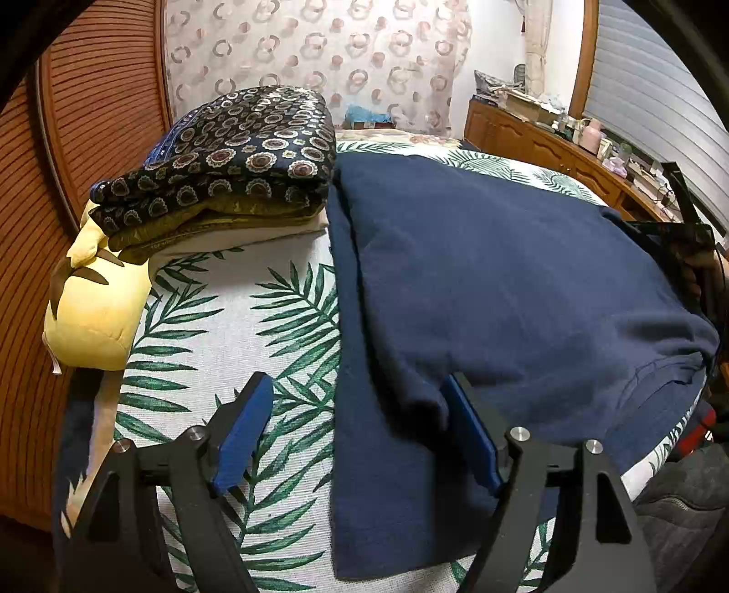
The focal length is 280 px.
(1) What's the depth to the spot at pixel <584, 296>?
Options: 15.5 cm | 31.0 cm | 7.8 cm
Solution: 15.5 cm
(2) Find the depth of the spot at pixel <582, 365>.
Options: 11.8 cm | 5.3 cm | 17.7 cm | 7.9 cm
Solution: 11.8 cm
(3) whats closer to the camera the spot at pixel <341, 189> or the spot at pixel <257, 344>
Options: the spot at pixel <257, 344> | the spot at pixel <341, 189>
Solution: the spot at pixel <257, 344>
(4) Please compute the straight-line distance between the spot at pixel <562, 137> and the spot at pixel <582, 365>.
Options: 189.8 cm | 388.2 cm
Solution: 189.8 cm
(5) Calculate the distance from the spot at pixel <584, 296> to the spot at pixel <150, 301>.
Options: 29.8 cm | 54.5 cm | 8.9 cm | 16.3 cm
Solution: 29.8 cm
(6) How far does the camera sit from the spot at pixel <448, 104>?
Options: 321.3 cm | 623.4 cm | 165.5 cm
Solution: 165.5 cm
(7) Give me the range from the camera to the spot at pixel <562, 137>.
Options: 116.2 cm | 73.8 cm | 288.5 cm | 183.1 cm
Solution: 116.2 cm
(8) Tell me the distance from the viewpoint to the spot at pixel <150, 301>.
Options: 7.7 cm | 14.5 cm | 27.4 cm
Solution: 14.5 cm
